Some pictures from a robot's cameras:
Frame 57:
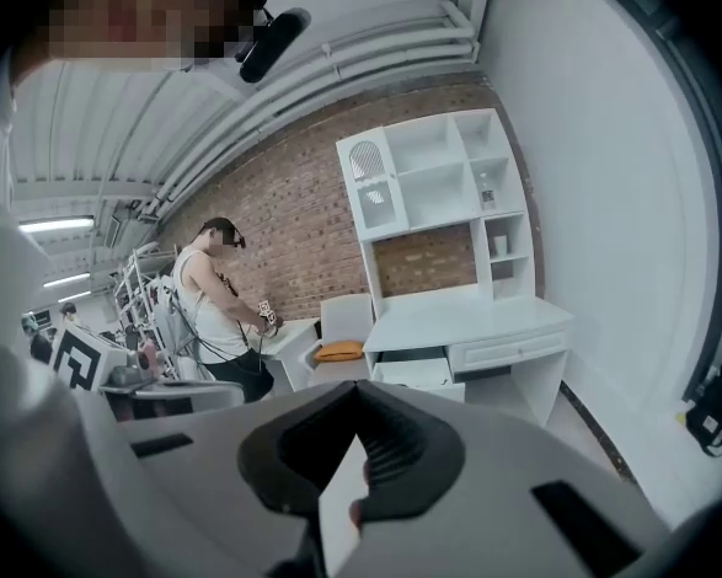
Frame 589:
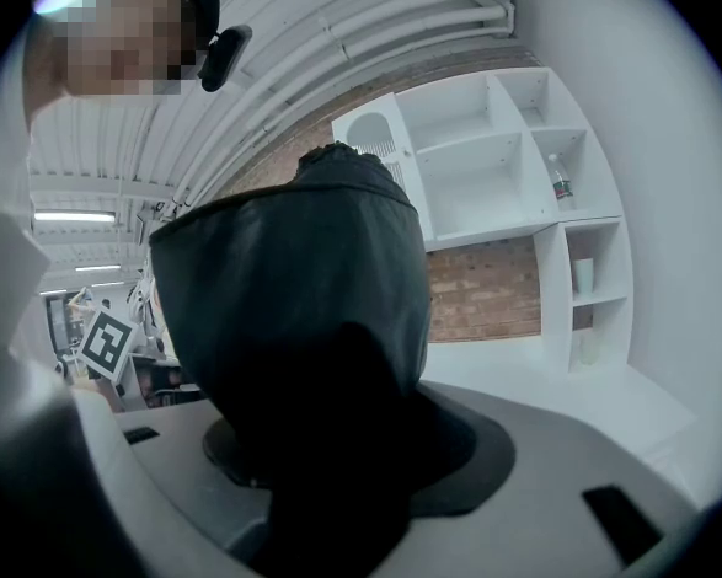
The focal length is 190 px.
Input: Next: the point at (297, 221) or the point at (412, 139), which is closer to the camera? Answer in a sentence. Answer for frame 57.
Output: It looks like the point at (412, 139) is nearer.
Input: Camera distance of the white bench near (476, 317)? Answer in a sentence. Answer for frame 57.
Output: I'd say 85cm.
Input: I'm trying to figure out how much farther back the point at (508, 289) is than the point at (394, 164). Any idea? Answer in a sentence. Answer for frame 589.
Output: The point at (508, 289) sits 13cm further back.
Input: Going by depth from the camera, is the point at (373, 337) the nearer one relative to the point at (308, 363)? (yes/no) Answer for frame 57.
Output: yes
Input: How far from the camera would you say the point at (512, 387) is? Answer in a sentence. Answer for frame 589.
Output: The point at (512, 387) sits about 46cm away.
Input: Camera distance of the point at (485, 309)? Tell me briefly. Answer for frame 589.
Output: Roughly 77cm.
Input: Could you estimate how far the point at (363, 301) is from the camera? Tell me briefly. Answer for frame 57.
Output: Roughly 141cm from the viewpoint.
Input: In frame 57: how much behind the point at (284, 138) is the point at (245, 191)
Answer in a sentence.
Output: It's 20cm farther away.
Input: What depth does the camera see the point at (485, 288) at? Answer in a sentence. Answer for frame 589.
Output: The camera is 76cm from the point at (485, 288).
